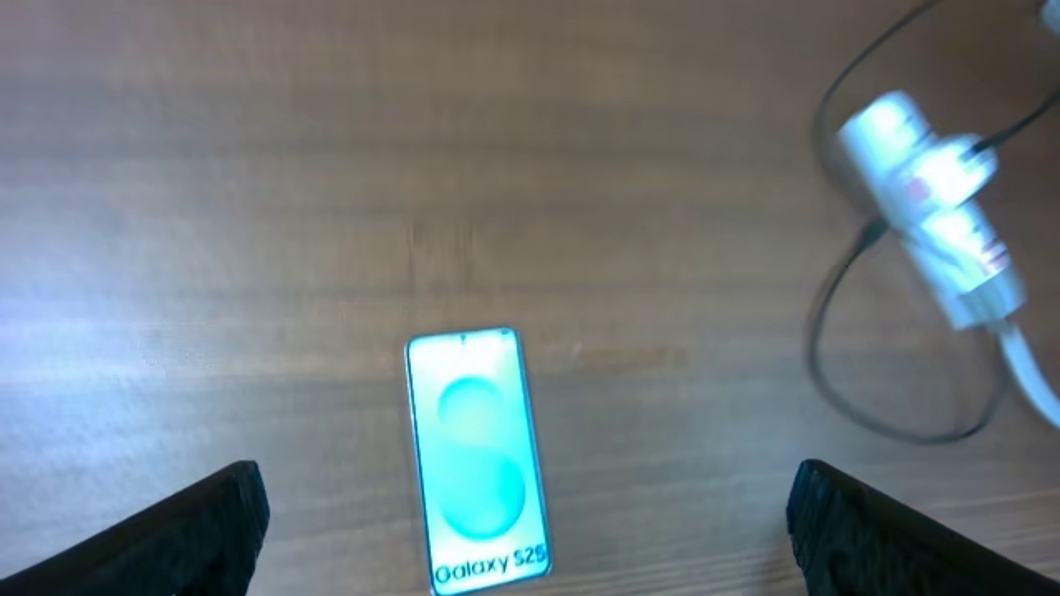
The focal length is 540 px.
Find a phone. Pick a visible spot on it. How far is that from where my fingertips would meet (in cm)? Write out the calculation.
Where the fingertips would meet: at (525, 489), depth ≈ 9.5 cm
Phone: at (469, 394), depth ≈ 32.7 cm
Ahead = object depth − fingertip depth = 32.7 − 9.5 = 23.2 cm
Right of the fingertips ≈ -3.7 cm
Down from the fingertips ≈ 2.4 cm
Straight-line distance = √(ahead² + right² + down²) = √(23.2² + (-3.7)² + 2.4²) = 23.6 cm
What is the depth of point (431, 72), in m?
0.380
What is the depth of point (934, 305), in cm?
44.7
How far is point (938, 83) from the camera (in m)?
0.523
